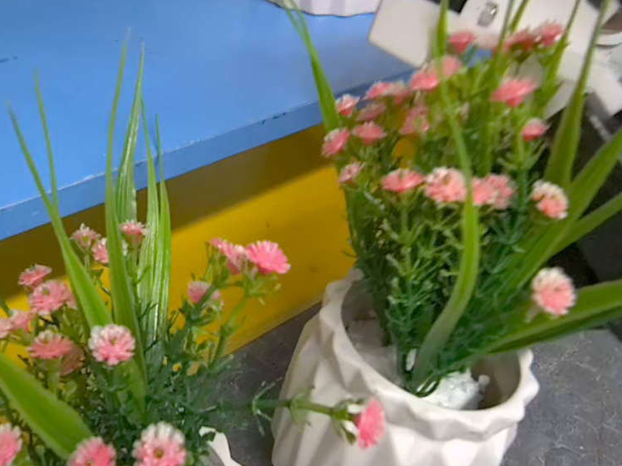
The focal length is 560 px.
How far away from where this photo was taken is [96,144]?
21.6 centimetres

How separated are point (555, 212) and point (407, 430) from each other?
81mm

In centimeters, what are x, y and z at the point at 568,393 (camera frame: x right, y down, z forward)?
(14.9, 9.2, 35.8)

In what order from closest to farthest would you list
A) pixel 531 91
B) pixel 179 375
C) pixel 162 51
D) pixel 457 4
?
pixel 179 375 < pixel 531 91 < pixel 457 4 < pixel 162 51

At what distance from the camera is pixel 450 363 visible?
0.664 ft

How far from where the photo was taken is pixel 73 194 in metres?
0.195

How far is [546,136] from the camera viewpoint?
0.616 ft

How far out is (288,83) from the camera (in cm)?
28.3

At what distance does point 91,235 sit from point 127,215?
1.5 cm

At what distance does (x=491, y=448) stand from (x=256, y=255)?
13.1 centimetres

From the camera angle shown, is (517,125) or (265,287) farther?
(517,125)

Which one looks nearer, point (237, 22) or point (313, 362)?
point (313, 362)

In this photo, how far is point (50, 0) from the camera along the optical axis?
0.323 m

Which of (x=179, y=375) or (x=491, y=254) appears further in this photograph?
(x=491, y=254)

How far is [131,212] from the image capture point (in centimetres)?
18.0

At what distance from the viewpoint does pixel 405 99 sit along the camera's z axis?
18.8cm

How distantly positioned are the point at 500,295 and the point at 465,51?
0.072 m

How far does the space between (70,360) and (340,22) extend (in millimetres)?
282

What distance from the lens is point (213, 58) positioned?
0.960 feet

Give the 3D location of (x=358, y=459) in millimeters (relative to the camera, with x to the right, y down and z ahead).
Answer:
(17, 80, 208)

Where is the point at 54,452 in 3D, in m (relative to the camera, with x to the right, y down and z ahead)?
(-0.057, 0.045, 0.112)

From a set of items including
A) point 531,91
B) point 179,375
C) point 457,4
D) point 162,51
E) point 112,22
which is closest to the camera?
point 179,375

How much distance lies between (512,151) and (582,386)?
239 mm
